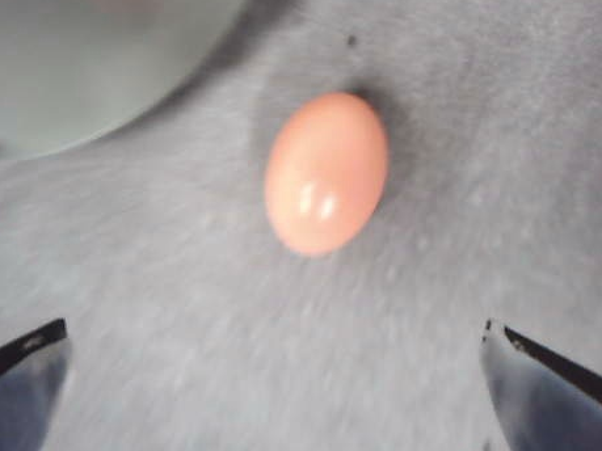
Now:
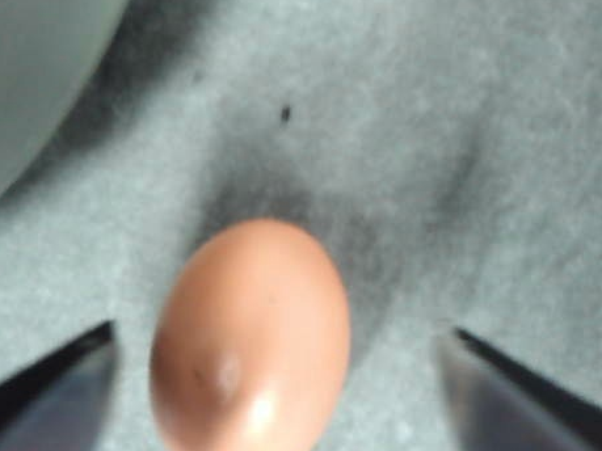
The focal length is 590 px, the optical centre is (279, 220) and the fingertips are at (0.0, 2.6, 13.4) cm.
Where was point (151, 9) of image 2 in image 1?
out of view
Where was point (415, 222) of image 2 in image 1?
[432, 105]
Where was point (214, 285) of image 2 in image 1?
[304, 142]
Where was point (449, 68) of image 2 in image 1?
[455, 9]
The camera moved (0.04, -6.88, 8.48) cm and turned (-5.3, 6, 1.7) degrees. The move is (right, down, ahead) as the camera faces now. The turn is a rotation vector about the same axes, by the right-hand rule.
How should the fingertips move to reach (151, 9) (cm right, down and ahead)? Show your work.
Same point in image 1: out of view, so can't triangulate
Depth by eye ~ 15.1 cm
Right of the camera = (x - centre x) * depth / focal length = (151 - 279) * 15.1 / 590 = -3.3 cm
Down from the camera = (y - centre y) * depth / focal length = (9 - 220) * 15.1 / 590 = -5.4 cm
From the fingertips = (right, down, depth) - fingertips = (-3.3, -5.4, 15.1) - (0.0, 2.6, 13.4) = (-3.3, -8.0, 1.7) cm
Would closing now pinch that exact spot? no
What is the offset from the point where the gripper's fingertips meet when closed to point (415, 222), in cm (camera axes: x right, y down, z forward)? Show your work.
Same point in image 1: (432, 105)
Lens distortion: small
Corrected for the turn = (432, 105) rotated by (5.3, -6, -1.7) degrees = (366, 47)
Parallax in y = 47 - 222 = -175 px
Pixels from centre = 47 - 220 = -173 px
Depth = (focal length * move down - pixels from centre * move ahead) / parallax = (590 * (-6.88) - (-173) * 8.48) / (-175) = (-4059.2 - (-1467.04)) / (-175) = -2592.16 / (-175) = 14.8 cm
Right of the camera = (x - centre x) * depth / focal length = (415 - 279) * 14.8 / 590 = 3.4 cm
Down from the camera = (y - centre y) * depth / focal length = (222 - 220) * 14.8 / 590 = 0.1 cm
From the fingertips = (right, down, depth) - fingertips = (3.4, 0.1, 14.8) - (0.0, 2.6, 13.4) = (3.4, -2.5, 1.4) cm
Would closing now pinch that exact spot? no
